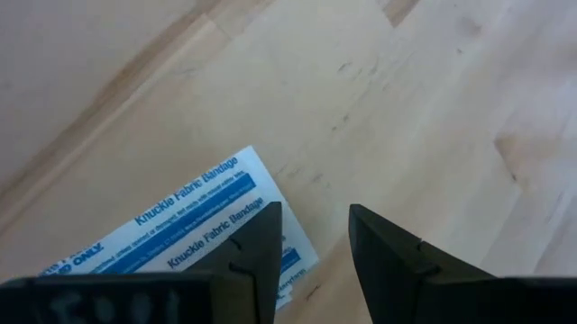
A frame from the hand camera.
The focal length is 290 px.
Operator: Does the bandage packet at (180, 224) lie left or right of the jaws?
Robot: Left.
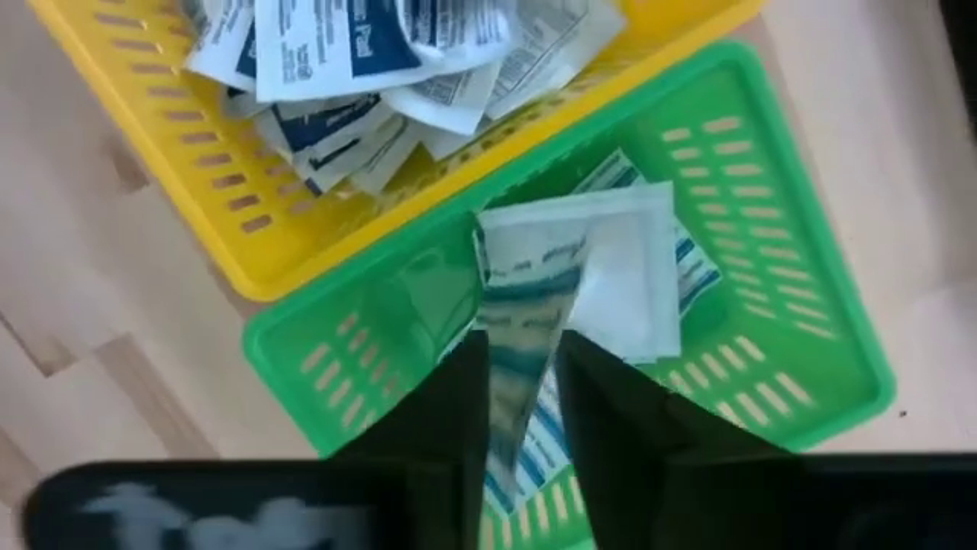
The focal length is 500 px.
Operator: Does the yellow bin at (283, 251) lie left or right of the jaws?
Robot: Left.
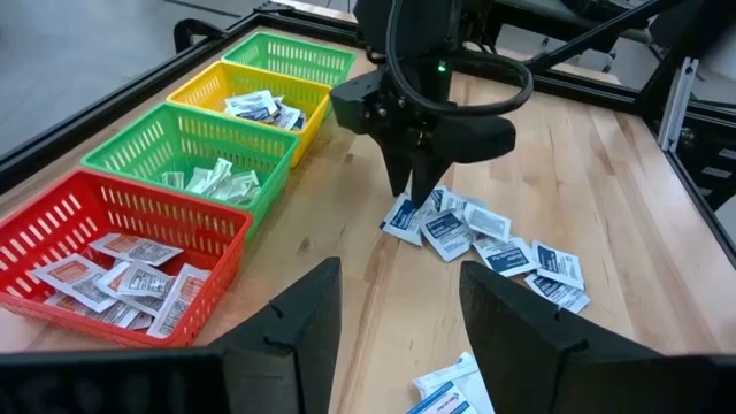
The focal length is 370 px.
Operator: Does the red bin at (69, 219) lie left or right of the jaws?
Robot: Left.
